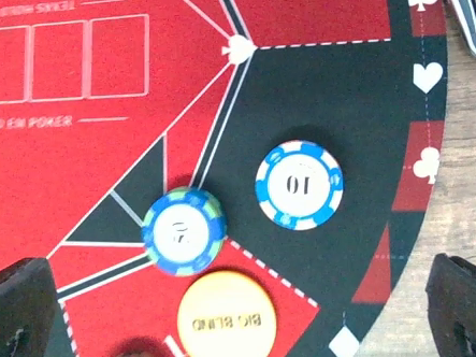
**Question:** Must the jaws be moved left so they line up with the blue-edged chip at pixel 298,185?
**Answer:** No

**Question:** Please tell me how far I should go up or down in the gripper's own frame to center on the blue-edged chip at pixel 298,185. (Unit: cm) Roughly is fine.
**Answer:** 3 cm down

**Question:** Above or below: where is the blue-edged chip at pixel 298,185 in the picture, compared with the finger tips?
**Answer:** Above

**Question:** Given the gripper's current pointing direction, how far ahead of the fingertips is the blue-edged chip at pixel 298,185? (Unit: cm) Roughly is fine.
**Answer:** 9 cm

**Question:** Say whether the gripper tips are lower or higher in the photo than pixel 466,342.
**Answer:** Higher

